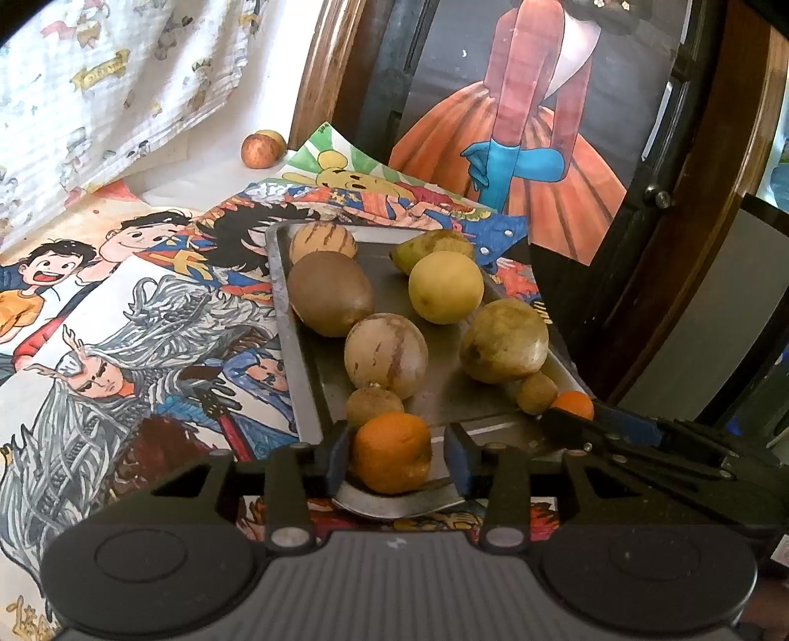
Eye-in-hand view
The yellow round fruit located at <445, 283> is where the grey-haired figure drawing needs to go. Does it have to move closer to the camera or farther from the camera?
farther
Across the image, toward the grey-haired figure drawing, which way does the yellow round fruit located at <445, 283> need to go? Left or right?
left
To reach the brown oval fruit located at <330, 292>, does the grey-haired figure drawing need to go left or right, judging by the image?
right
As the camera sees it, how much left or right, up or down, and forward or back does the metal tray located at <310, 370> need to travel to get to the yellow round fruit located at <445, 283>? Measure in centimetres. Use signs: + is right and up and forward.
(8.2, 5.7, 6.1)
